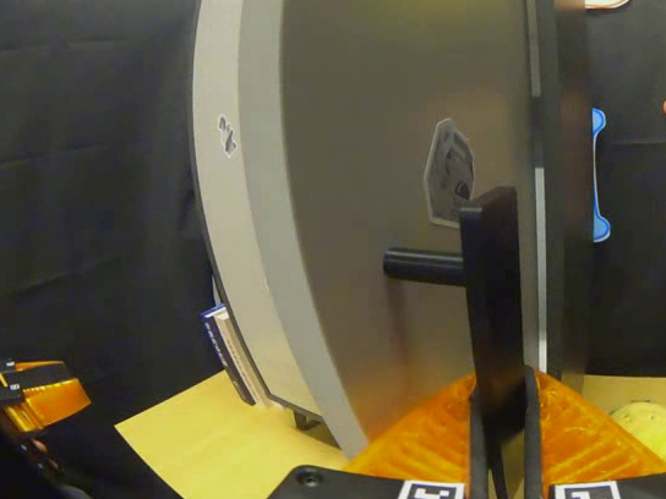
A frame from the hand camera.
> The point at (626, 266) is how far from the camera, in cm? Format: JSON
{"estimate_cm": 61.6}
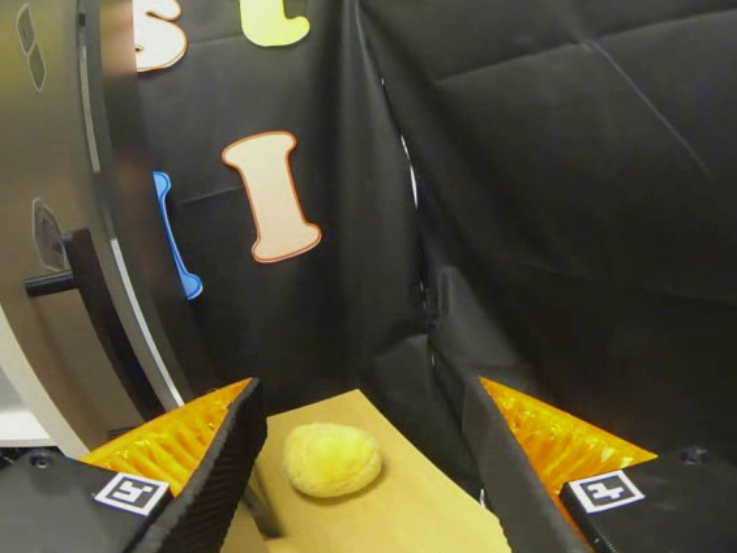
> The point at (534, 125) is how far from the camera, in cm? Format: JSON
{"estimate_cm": 54.1}
